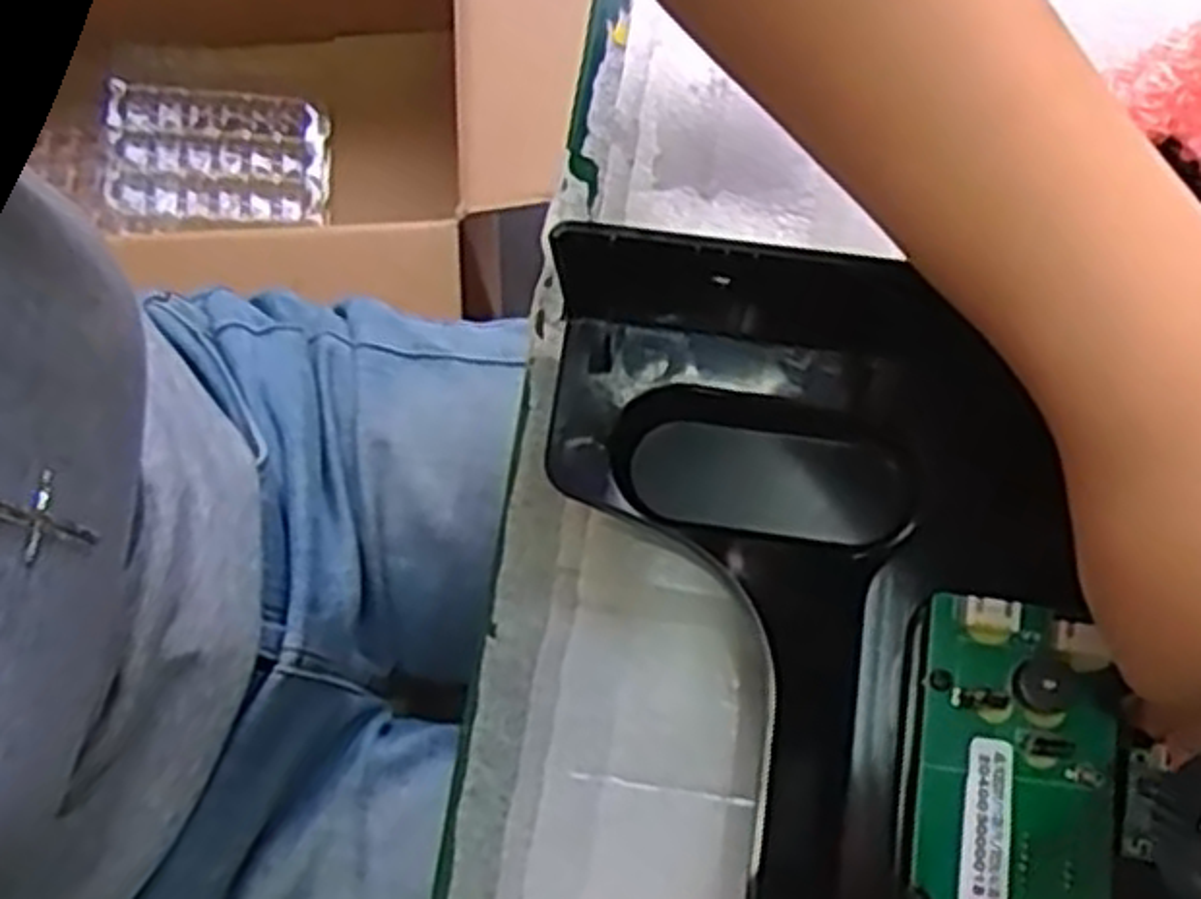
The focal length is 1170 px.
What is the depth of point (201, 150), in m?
1.17
